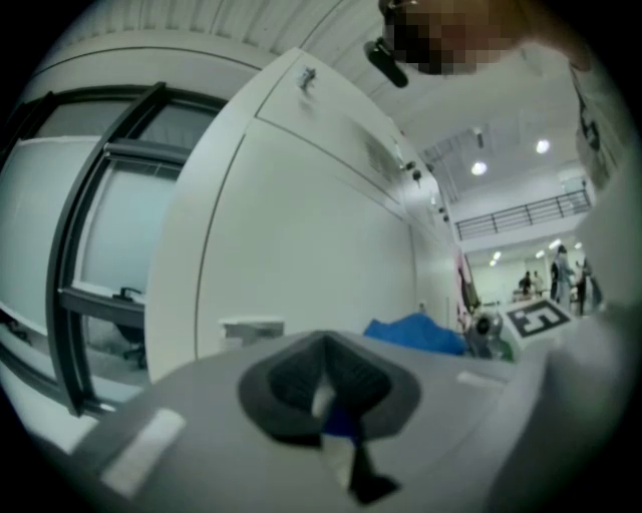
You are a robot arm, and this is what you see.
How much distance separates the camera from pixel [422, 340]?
0.105 m

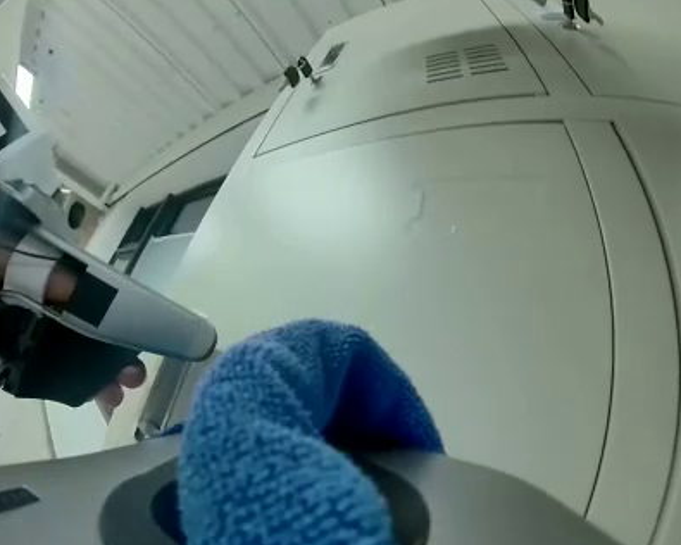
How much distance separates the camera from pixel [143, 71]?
1.427 m

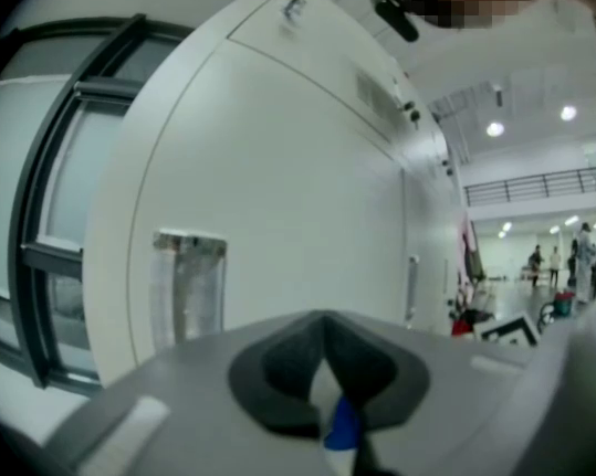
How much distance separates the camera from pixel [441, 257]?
0.354 m

